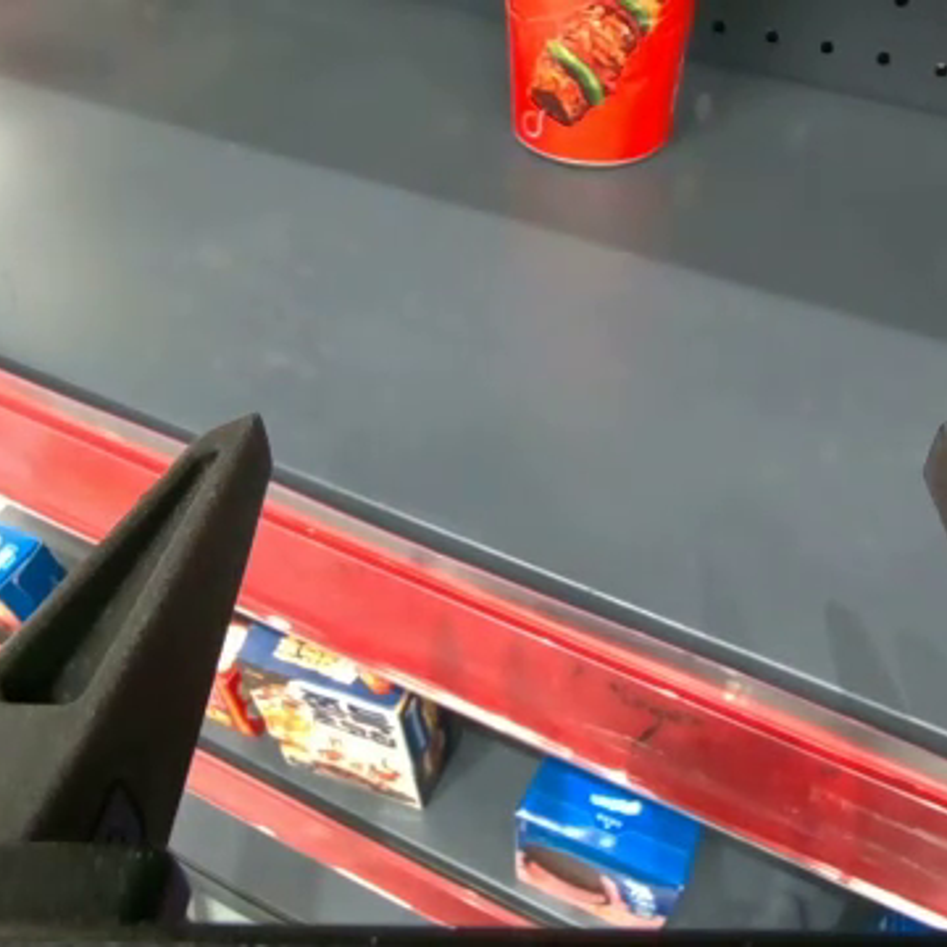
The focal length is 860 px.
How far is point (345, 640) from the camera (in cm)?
24.9
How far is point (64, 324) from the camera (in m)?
0.273
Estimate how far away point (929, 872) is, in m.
0.202
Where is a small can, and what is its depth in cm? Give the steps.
Location: (595, 48)
Endpoints: (511, 82), (677, 82)
Span in pixels = 677 - 511 = 166 px
Actual span ≈ 6.4 cm
Distance = focal length · actual span / span in pixels = 860 · 6.4 / 166 = 33.2 cm
